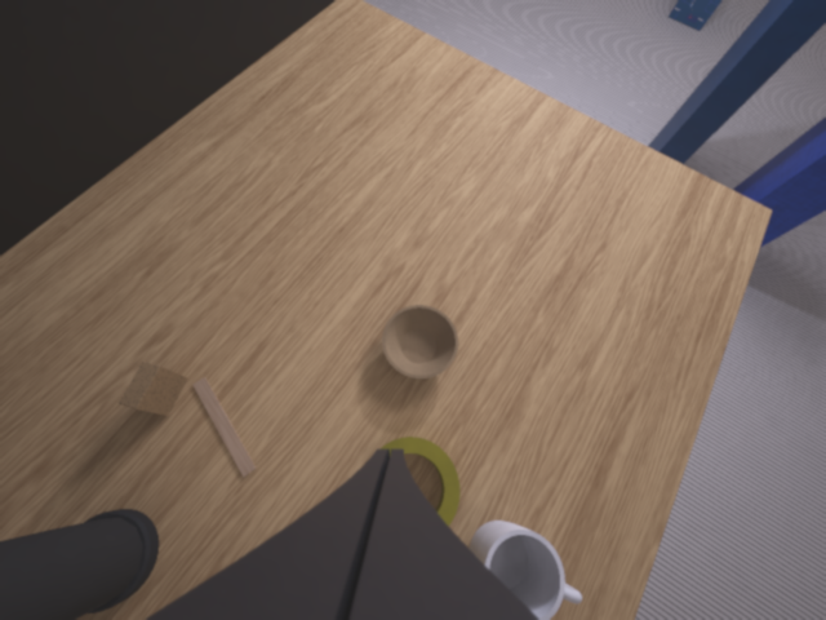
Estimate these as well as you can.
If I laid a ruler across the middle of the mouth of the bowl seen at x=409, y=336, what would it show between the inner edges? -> 91 mm
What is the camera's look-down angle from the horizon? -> 68°
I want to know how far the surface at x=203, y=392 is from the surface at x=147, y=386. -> 70 mm
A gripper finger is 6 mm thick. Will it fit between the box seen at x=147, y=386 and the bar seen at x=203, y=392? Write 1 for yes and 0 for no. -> 1
